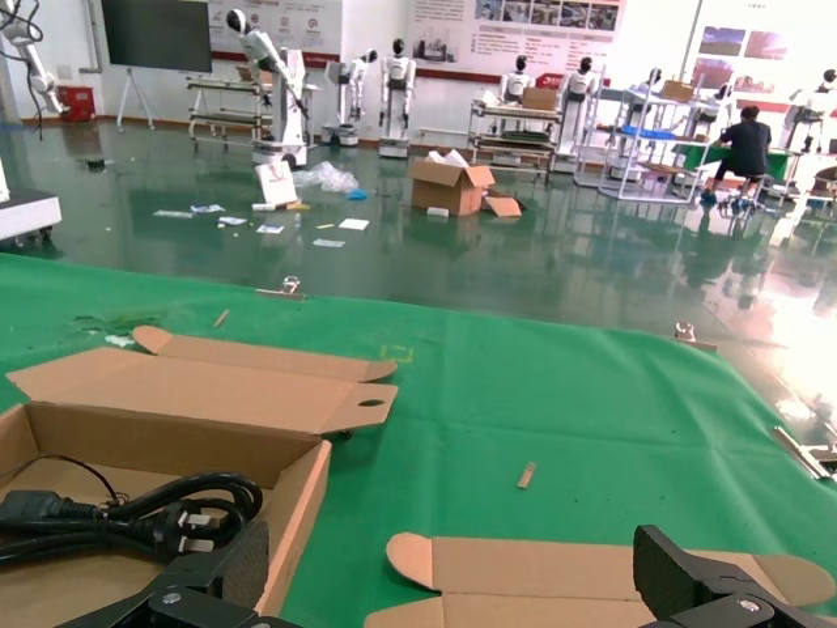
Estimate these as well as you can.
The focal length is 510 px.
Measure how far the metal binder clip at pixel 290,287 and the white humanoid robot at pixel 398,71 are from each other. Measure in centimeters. 526.9
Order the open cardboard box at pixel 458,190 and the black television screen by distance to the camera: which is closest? open cardboard box
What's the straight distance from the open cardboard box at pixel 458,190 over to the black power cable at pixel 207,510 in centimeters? 390.2
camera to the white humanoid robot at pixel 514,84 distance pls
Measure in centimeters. 530.6
